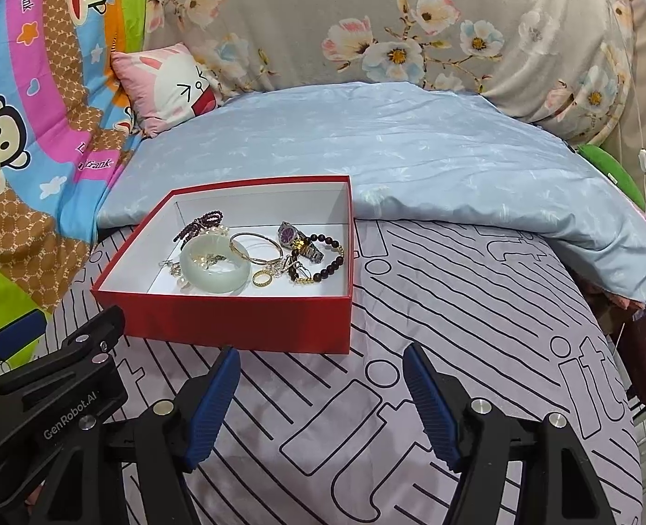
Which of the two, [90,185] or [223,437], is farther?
[90,185]

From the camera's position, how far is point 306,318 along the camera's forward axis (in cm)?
18.5

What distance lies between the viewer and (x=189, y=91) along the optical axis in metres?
0.76

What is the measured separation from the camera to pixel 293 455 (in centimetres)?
15.6

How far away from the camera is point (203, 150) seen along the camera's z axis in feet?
1.69

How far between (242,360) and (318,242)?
0.516 ft

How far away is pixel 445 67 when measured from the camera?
0.79 metres

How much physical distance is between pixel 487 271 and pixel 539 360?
114mm

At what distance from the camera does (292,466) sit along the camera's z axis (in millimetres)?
151

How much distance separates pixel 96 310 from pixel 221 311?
0.21m

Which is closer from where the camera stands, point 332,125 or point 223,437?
point 223,437

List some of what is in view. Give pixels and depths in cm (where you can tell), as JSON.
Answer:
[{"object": "dark purple bead bracelet", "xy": [199, 224]}, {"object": "watch", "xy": [287, 234], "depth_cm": 31.7}, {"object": "gold ring", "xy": [262, 279]}, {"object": "pale green bangle", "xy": [213, 265]}, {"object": "light blue pillow", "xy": [435, 151], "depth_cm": 45.3}]

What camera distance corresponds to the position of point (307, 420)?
0.17m

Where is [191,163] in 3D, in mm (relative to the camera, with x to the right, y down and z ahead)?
(-239, -184, 465)

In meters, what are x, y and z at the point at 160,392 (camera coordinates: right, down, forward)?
(-0.134, 0.104, 0.189)

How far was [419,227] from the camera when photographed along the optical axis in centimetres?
33.3

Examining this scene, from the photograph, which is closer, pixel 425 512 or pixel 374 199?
pixel 425 512

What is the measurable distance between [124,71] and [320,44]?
0.66m
